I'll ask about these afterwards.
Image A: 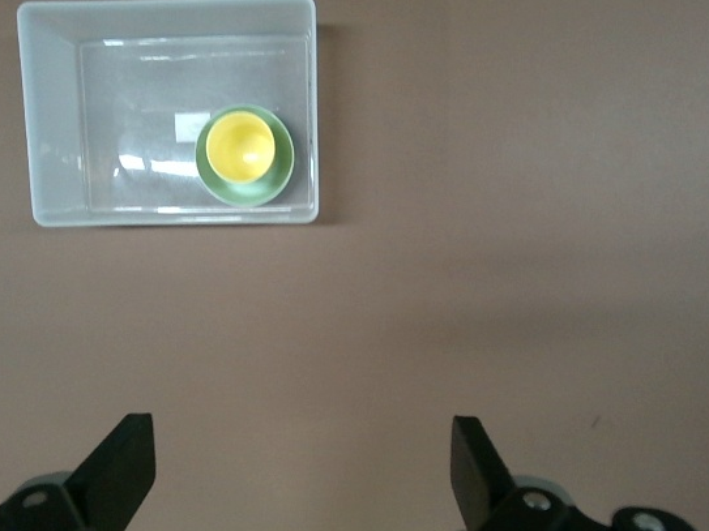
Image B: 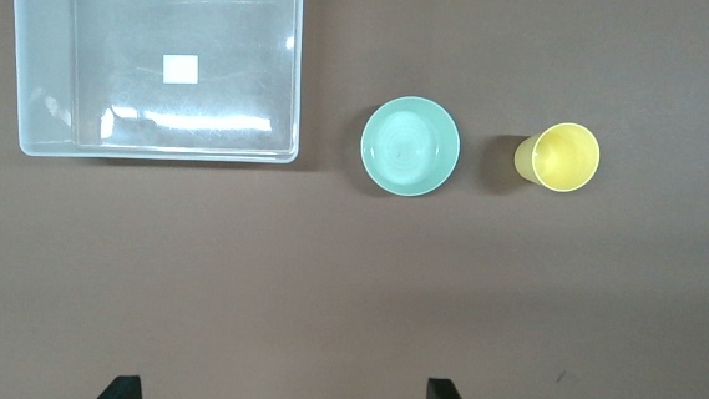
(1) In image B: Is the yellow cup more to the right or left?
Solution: Right
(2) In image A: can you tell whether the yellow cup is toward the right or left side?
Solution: Left
